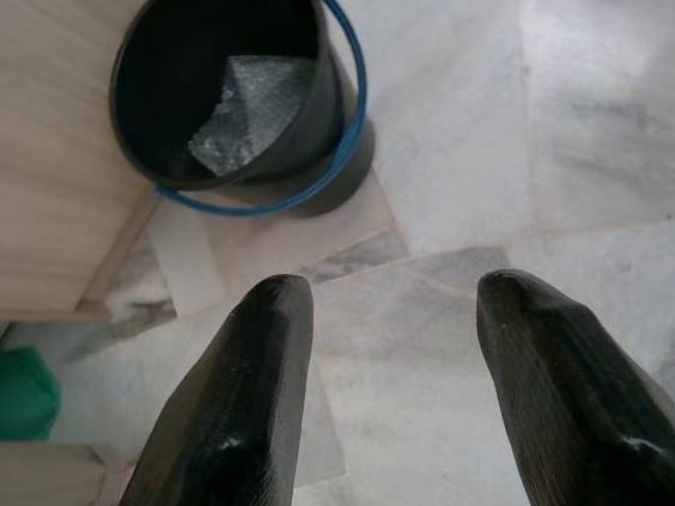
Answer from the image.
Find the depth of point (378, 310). 0.706 metres
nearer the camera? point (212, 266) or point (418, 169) Point (418, 169)
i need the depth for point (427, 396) 0.661 metres
